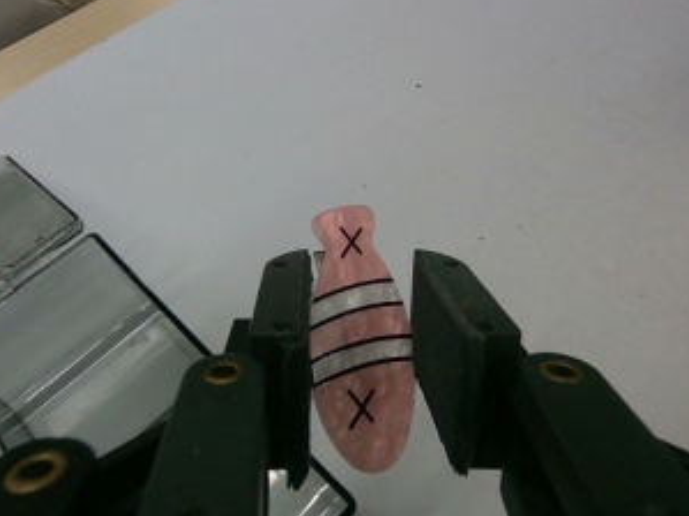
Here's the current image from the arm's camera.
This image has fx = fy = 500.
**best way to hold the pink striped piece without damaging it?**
Grip its sides gently

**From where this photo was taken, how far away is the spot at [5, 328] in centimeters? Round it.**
Around 18 centimetres.

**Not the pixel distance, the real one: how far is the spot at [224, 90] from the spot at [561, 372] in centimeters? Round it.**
Around 26 centimetres.

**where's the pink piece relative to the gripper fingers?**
It's between the two dark gripper fingers.

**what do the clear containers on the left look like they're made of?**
They look like clear plastic.

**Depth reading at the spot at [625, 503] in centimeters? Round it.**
Around 5 centimetres.

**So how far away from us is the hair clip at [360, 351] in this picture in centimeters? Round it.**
Around 9 centimetres.

